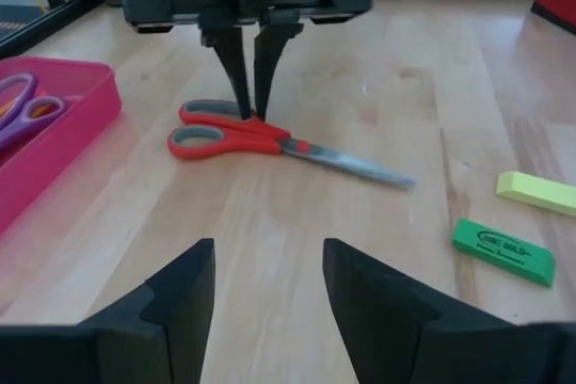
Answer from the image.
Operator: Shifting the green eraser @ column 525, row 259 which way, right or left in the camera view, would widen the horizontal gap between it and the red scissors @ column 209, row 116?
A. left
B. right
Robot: B
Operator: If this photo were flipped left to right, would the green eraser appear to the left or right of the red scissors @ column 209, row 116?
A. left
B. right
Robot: A
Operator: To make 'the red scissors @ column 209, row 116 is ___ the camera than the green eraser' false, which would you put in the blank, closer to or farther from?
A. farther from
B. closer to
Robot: B
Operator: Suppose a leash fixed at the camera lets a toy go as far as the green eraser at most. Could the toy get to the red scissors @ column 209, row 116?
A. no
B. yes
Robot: A
